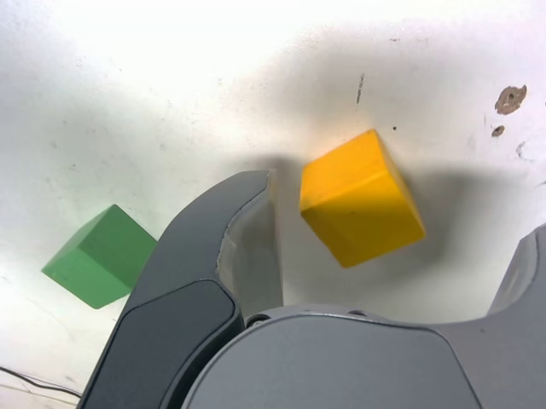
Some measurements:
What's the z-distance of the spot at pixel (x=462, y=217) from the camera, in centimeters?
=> Approx. 18.0 cm
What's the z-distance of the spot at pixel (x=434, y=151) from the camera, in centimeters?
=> Approx. 16.0 cm
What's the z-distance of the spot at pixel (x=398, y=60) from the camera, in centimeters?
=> Approx. 13.9 cm
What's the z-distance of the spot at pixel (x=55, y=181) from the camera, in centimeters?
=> Approx. 20.1 cm
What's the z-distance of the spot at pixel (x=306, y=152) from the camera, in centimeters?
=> Approx. 16.9 cm
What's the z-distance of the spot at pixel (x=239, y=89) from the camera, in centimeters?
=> Approx. 15.4 cm
